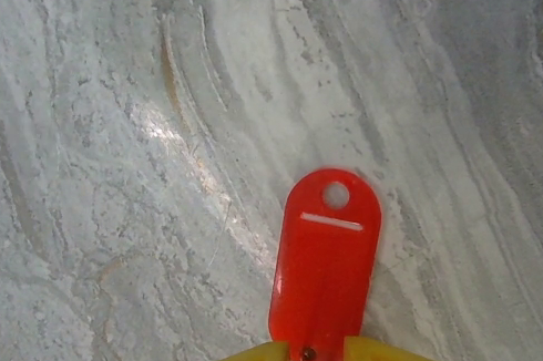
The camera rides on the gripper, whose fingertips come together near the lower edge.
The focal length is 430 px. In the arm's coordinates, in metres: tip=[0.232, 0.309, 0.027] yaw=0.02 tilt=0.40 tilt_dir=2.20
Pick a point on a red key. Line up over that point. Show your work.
Red key: pixel (329, 229)
Where the gripper would land: (326, 340)
Error right in the image ~ 0.002 m
Error up in the image ~ 0.027 m
Image right, in the arm's axes = (cos(yaw), sin(yaw)) = (cos(0.02), sin(0.02)) = (1.000, 0.020)
Image up, in the arm's axes = (-sin(yaw), cos(yaw)) = (-0.020, 1.000)
Move = error right * image right + error up * image up = 0.002 * (1.000, 0.020) + 0.027 * (-0.020, 1.000) = (0.001, 0.027) m
Target = tip + move = (0.232, 0.309) + (0.001, 0.027) = (0.233, 0.336) m
Length of the move = sqrt(0.001**2 + 0.027**2) = 0.027 m
Lined up already (within 0.02 m)? 0.027 >= 0.02, so no
